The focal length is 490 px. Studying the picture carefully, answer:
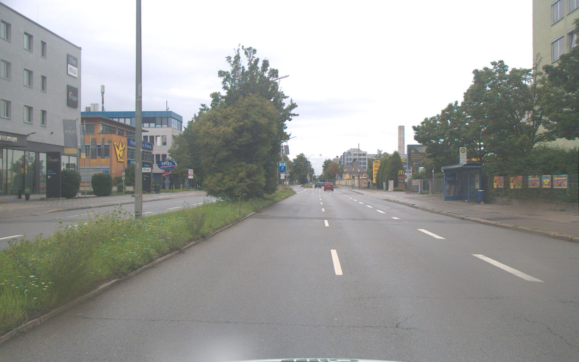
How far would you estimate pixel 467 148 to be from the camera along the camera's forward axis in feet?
124

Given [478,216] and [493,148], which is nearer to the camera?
[478,216]

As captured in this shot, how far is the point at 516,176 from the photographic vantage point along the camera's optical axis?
2860 centimetres

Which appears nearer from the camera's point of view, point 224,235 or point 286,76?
point 224,235

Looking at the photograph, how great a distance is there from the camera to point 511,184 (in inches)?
1154

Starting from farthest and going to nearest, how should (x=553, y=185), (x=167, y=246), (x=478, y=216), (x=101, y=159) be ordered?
(x=101, y=159) → (x=553, y=185) → (x=478, y=216) → (x=167, y=246)

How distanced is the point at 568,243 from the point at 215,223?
10.0 meters

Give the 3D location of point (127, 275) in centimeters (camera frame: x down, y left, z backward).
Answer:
(138, 248, -723)

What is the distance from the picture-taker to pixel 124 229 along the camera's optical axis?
30.5 ft

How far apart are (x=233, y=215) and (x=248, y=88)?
11019 millimetres

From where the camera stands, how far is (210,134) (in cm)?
2550

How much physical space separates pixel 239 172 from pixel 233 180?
610mm

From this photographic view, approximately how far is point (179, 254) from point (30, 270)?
13.9 feet

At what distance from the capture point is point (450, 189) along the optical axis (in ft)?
126

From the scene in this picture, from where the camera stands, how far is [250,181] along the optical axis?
2637 centimetres

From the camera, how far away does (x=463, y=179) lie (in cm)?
3753

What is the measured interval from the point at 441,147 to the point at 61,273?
4329 cm

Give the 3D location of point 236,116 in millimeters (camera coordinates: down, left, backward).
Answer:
(-3159, 3155, -26437)

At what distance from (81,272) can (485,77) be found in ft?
101

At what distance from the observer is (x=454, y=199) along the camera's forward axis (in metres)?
38.3

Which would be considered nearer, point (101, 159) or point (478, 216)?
point (478, 216)

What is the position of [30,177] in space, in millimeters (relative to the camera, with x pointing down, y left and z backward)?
(-30, 24144, -44616)

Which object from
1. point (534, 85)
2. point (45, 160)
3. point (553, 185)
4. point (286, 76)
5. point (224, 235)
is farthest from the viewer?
point (286, 76)
